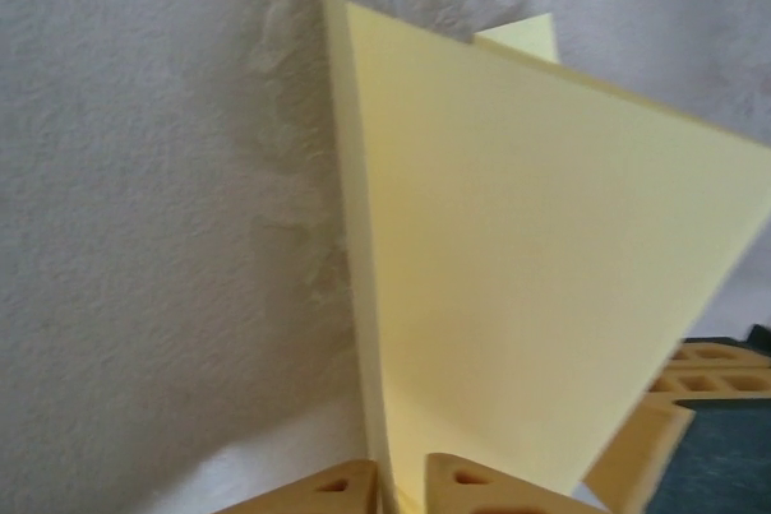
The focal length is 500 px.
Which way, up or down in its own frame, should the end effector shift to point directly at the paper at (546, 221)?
For pointing at the paper at (546, 221), the required vertical shift in the gripper's own frame is up.
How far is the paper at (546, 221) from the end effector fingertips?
The straight-line distance between the gripper tips and the paper at (546, 221) is 63 millimetres.
